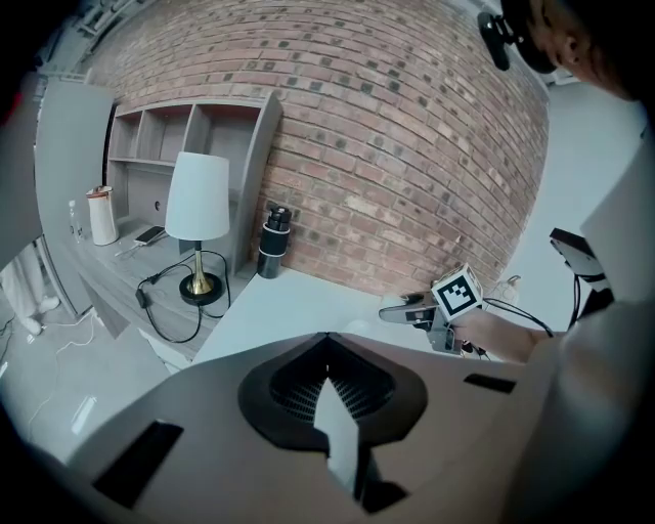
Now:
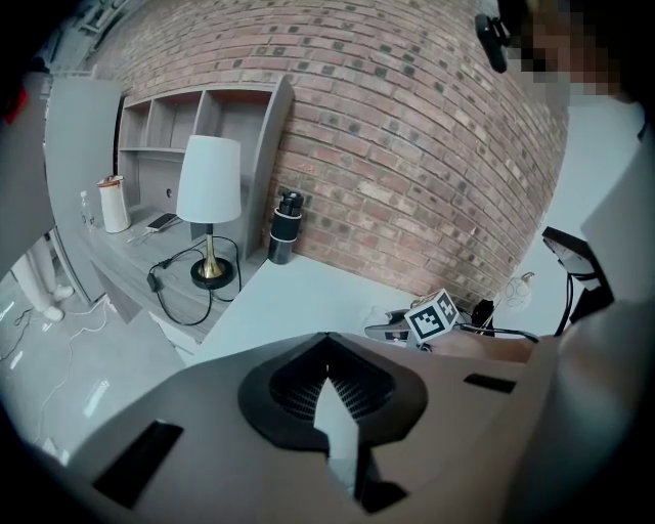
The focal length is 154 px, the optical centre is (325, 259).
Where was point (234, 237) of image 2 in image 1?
[223, 252]
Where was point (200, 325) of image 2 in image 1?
[190, 343]
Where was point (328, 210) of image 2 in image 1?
[315, 224]
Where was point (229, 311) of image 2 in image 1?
[220, 326]
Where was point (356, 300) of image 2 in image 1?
[346, 312]
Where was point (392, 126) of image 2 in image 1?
[377, 141]
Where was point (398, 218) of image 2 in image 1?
[384, 230]
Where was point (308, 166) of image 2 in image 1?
[296, 181]
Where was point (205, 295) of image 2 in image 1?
[194, 311]
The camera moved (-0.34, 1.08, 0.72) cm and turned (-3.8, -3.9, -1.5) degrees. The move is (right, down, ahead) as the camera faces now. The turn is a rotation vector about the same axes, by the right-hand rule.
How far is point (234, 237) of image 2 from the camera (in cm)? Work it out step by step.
Same point in image 1: (223, 252)
Lens distortion: too large to triangulate
Depth ≈ 59.8 cm
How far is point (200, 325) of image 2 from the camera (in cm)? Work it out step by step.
Same point in image 1: (190, 343)
Lens distortion: too large to triangulate
Depth ≈ 28.7 cm
